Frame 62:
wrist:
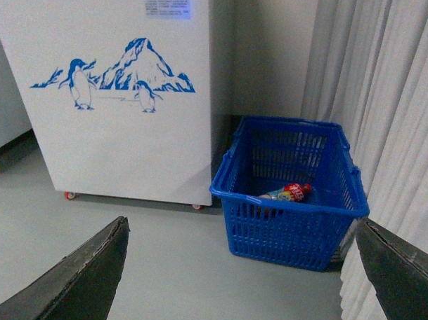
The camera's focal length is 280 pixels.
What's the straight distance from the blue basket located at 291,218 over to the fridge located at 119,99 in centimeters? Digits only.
51.5
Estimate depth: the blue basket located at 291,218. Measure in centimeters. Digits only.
64.3
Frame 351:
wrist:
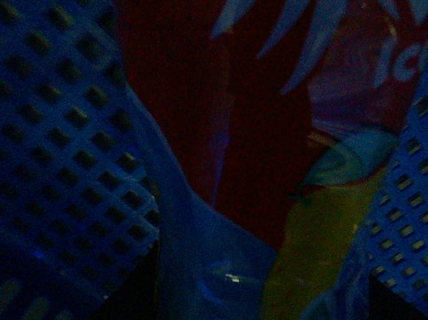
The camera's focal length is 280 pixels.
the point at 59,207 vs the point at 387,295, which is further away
point at 59,207
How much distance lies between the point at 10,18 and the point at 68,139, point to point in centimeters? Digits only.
5.1
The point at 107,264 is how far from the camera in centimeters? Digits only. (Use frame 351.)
15.1
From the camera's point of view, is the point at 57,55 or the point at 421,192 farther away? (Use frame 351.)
point at 421,192
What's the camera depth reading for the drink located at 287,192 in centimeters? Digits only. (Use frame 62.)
86.9
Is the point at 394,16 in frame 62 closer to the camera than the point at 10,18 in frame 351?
No.
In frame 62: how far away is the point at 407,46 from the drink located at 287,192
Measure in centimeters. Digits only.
53.4
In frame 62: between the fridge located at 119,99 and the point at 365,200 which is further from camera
fridge located at 119,99
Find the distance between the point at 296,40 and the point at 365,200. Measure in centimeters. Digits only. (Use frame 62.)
62.3
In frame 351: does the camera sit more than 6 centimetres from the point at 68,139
Yes.
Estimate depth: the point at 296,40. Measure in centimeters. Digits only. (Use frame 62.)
93.9
